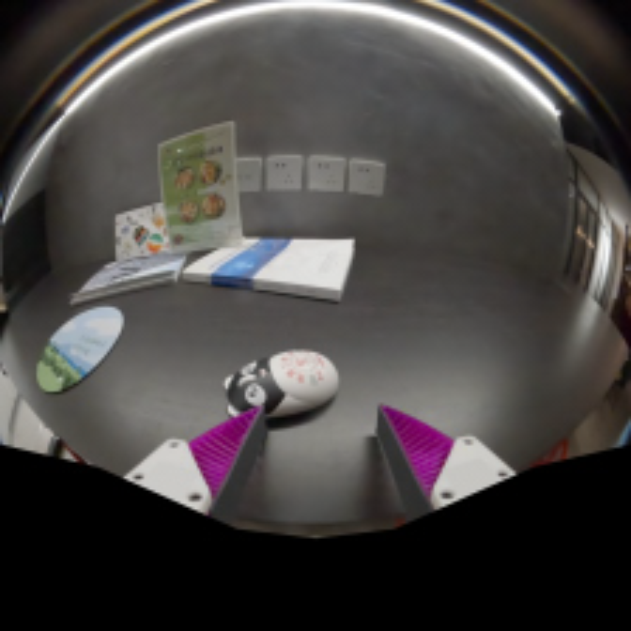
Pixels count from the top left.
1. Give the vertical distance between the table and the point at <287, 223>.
About 6.2 centimeters
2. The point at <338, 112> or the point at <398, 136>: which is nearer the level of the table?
The point at <398, 136>
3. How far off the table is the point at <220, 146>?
About 27.0 centimeters
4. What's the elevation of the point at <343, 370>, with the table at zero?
About 0.0 centimeters
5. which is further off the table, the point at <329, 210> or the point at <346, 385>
The point at <329, 210>
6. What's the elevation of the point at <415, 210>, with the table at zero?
About 11.9 centimeters
